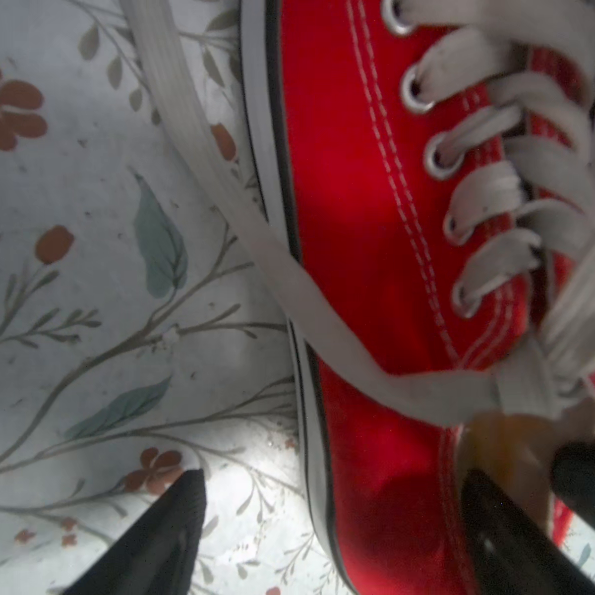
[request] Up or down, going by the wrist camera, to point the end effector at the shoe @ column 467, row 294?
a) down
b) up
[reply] b
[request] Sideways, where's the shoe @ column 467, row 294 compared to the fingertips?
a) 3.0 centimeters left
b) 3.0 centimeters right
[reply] b
